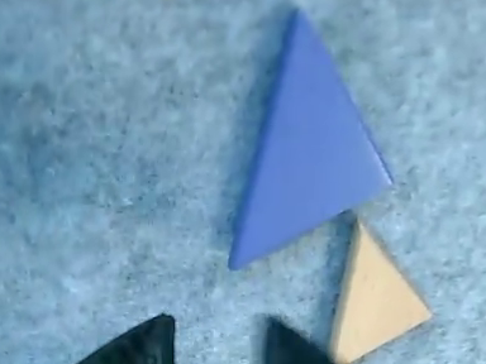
> Range to the point at (66, 32)? Tell me briefly.
Around 0.138 m.
> Give me the range from the camera to the blue triangle at (307, 155). Tell me briefly.
Estimated at 0.141 m.
> What's the z-distance of the point at (328, 194) from the camera? Tell me briefly.
It's about 0.147 m away.
> Work out how far the point at (468, 239) is from the camera's viewpoint. Tell me briefly.
About 0.157 m from the camera.
> I'd like to know the distance between the point at (410, 335) and the blue triangle at (307, 155). Tell me briefly.
~0.067 m
> From this vantage point, how far off is the smaller tan triangle at (375, 297)? Tell me briefly.
About 0.154 m.
> Camera distance of the point at (320, 310)? Tell me briefly.
0.165 m from the camera.
